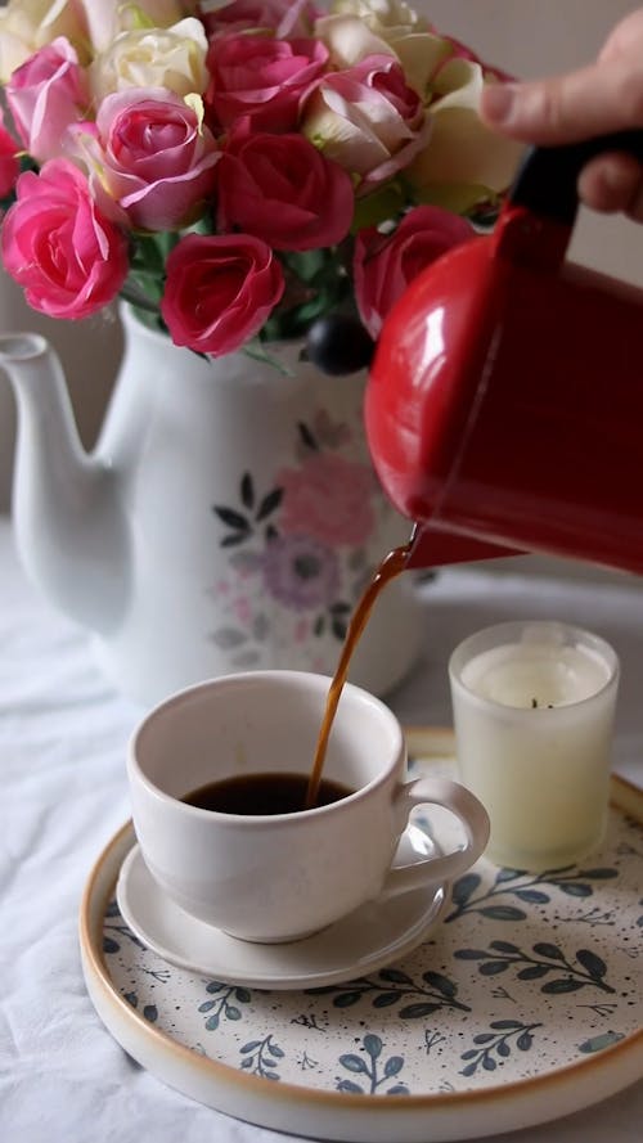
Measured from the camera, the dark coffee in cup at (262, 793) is 28.5 in away.
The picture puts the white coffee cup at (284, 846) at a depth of 25.5 in.
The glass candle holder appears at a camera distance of 28.4 in.
